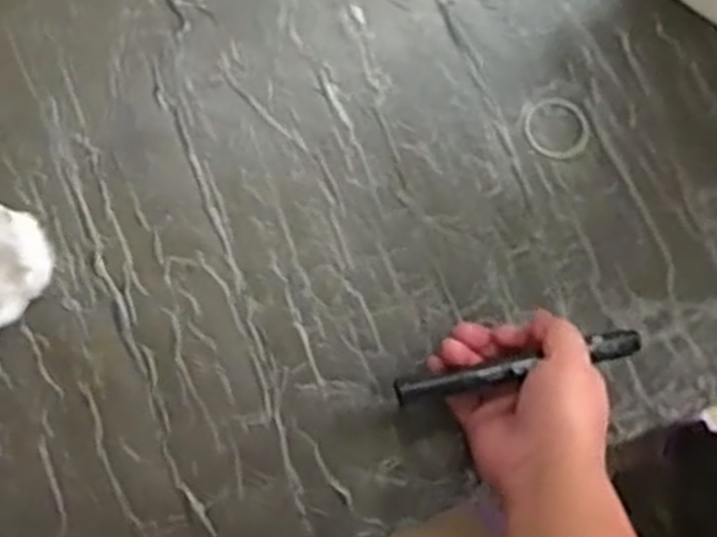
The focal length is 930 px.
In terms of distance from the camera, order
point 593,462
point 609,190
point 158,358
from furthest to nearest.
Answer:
point 609,190 → point 158,358 → point 593,462

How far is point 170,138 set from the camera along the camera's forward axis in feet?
1.988

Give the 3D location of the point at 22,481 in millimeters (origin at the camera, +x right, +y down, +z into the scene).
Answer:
(-206, 132, 550)

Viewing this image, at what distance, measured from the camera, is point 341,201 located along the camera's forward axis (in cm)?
62.5

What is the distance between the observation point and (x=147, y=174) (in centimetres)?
59.8

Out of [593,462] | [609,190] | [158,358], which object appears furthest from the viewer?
[609,190]

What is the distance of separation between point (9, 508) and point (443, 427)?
274mm

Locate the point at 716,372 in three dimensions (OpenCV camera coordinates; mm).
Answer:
(221, 65, 640)

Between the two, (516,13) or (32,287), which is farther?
(516,13)

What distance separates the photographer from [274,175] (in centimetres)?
61.8

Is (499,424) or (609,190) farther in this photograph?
(609,190)

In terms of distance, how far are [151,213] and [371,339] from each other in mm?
164

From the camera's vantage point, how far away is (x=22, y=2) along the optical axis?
60.2 centimetres

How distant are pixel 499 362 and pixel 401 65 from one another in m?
0.212

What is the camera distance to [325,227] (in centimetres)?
62.0

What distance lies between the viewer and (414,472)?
23.41 inches

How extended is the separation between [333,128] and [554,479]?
0.263 meters

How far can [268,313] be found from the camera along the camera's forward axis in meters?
0.600

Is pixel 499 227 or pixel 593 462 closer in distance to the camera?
pixel 593 462

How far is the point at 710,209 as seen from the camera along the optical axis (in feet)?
2.178

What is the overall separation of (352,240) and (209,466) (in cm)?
17.3

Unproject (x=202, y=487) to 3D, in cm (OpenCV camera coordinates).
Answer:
(-9.7, 13.5, 56.9)

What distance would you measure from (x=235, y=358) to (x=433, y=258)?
0.481 ft
